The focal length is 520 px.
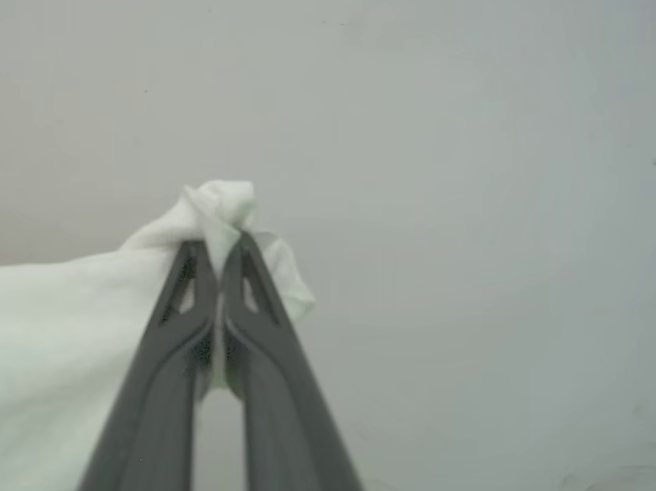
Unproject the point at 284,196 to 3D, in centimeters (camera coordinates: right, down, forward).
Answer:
(-3.2, -3.5, 36.8)

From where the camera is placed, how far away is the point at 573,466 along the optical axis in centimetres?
46.9

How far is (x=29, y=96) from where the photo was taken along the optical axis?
310 millimetres

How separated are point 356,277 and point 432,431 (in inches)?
5.89

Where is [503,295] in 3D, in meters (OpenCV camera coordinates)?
(0.122, 0.035, 0.405)

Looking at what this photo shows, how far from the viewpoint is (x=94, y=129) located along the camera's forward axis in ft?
1.07

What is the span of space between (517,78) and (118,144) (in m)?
0.26

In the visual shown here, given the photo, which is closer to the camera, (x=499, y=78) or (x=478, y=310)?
(x=499, y=78)

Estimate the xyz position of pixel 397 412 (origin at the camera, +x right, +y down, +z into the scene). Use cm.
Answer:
(5.3, 13.6, 44.6)

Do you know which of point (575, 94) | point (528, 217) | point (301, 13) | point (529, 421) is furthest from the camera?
point (529, 421)

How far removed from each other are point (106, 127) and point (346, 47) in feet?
0.55

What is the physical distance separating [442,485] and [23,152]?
1.427ft

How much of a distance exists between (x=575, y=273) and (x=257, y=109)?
25.1cm

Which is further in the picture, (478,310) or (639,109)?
(478,310)

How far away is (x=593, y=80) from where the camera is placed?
34.7 cm

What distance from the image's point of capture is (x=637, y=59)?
1.130ft

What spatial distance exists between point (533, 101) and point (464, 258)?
0.378ft

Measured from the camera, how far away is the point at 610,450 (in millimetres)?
467

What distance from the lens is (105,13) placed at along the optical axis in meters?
0.30

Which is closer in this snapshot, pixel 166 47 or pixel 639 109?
pixel 166 47

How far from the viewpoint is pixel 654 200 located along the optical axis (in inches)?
15.13

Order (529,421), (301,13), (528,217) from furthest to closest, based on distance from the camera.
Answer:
(529,421)
(528,217)
(301,13)

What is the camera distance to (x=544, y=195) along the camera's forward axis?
1.251ft
